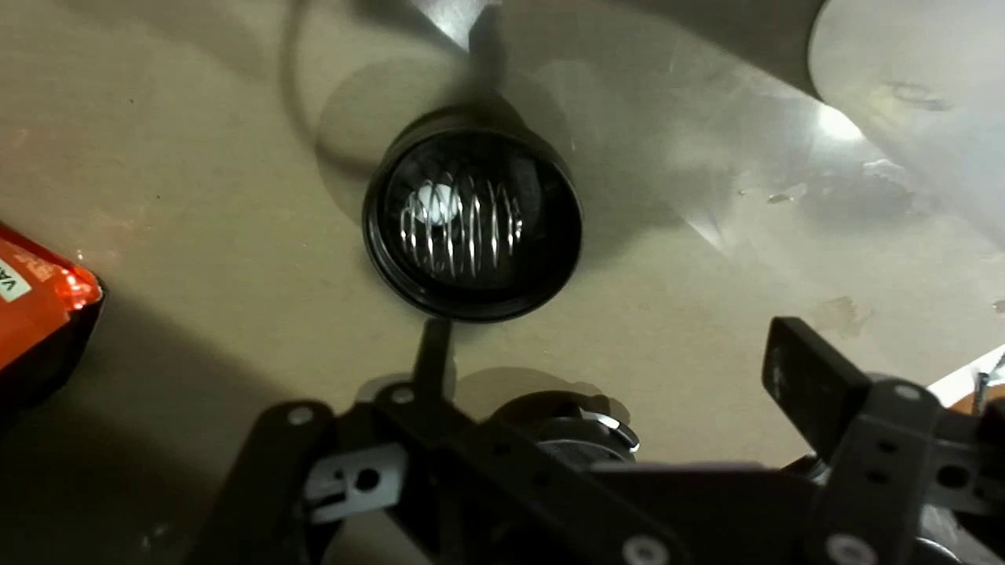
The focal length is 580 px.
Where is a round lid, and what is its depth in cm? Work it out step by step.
Pixel: (576, 227)
Opposite edges: (364, 198), (582, 236)
Apparent span = sqrt((582 - 364)^2 + (236 - 198)^2) = 221 px
Real span ≈ 9.4 cm
Depth = focal length * real span / apparent span = 580 * 9.4 / 221 = 24.7 cm
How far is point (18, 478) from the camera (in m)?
0.433
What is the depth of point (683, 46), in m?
0.247
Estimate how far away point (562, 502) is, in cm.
7.9
